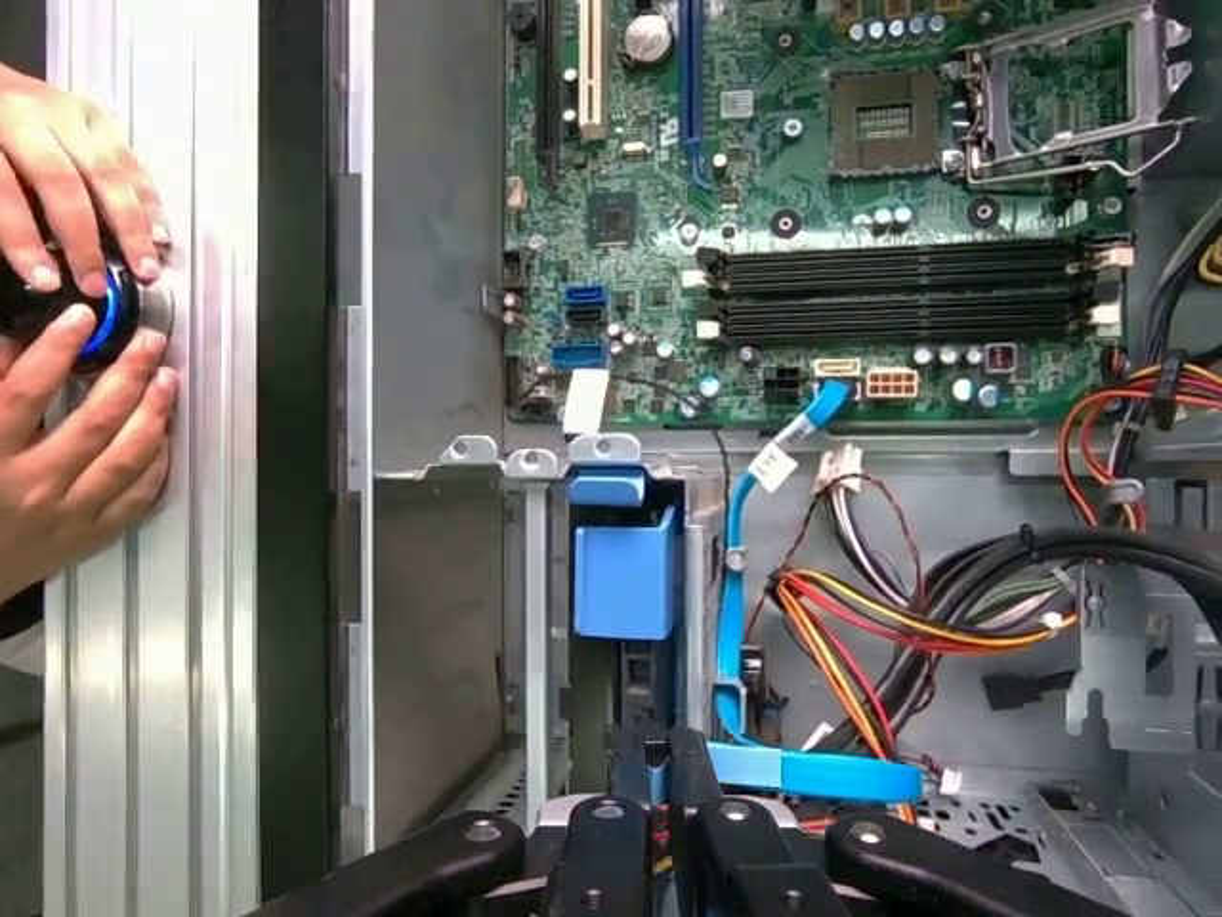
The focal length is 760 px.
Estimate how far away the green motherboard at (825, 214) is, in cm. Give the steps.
True span ≈ 24.6 cm
Endpoints: (506, 214), (1129, 214)
Span in the image = 1129 - 506 = 623 px
Distance from the camera = focal length * true span / span in the image = 760 * 24.6 / 623 = 30.0 cm
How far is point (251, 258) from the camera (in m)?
0.382
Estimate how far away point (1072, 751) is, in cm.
29.8
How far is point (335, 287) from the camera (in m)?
0.181
